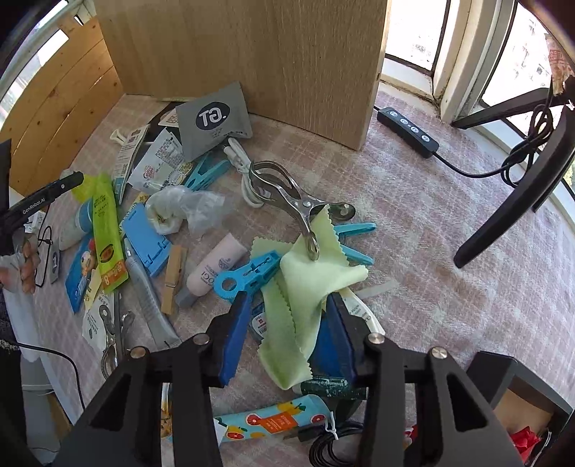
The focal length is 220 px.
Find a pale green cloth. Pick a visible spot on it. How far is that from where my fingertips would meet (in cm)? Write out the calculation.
Where the fingertips would meet: pixel (290, 300), depth ≈ 12.9 cm
Pale green cloth: pixel (309, 287), depth ≈ 12.3 cm
Forward = object depth − fingertip depth = 12.3 − 12.9 = -0.6 cm
Right of the fingertips ≈ 1.1 cm
Down from the fingertips ≈ -0.9 cm
Distance = √(forward² + right² + down²) = √((-0.6)² + 1.1² + (-0.9)²) = 1.5 cm
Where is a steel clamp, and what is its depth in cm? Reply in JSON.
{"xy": [288, 194], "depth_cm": 15.2}
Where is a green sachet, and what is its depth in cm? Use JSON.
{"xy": [108, 237], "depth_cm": 18.1}
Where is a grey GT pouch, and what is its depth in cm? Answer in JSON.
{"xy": [212, 119], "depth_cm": 18.7}
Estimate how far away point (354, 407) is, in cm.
11.6
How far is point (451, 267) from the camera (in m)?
0.140
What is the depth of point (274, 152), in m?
0.198
